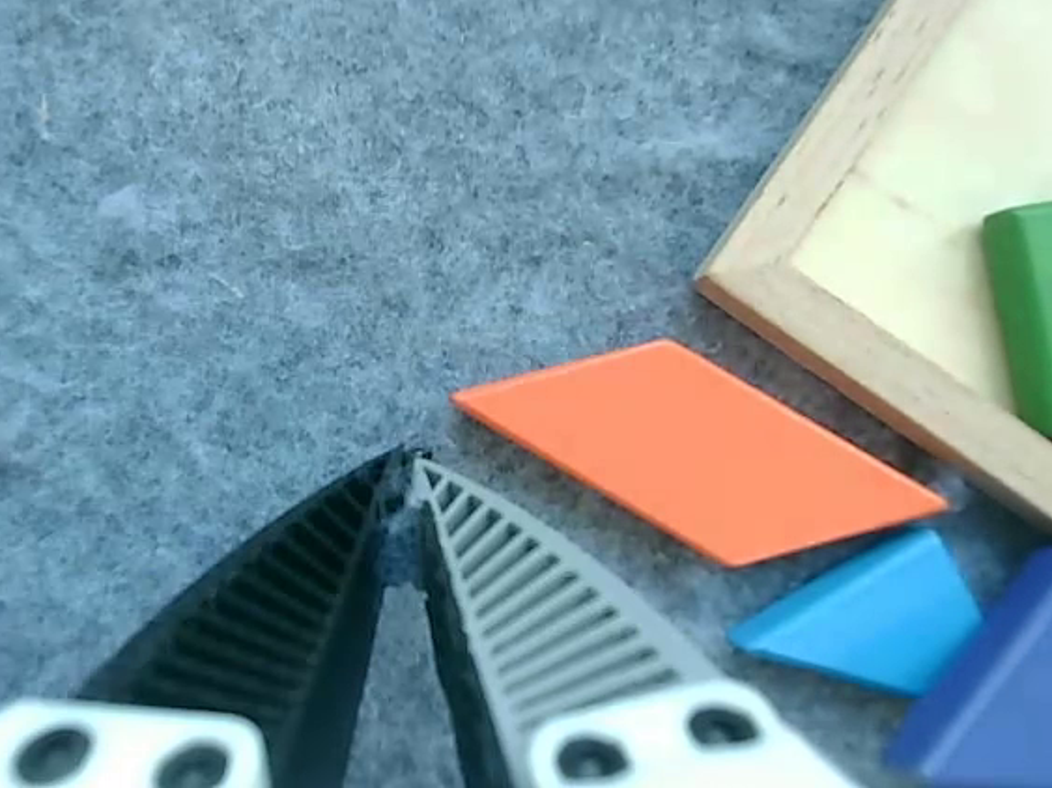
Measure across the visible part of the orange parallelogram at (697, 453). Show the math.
True size ≈ 2.5 cm
Edges: (656, 526), (740, 380)
Size in the image = sqrt((740 - 656)^2 + (526 - 380)^2) = 168 px
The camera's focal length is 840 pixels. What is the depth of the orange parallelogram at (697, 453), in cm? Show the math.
Distance from the camera = focal length * true size / size in the image = 840 * 2.5 / 168 = 12.5 cm
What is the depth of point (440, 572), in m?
0.106
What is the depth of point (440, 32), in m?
0.137
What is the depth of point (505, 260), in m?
0.135
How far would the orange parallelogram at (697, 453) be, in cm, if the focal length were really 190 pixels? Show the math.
Distance from the camera = focal length * true size / size in the image = 190 * 2.5 / 168 = 2.8 cm
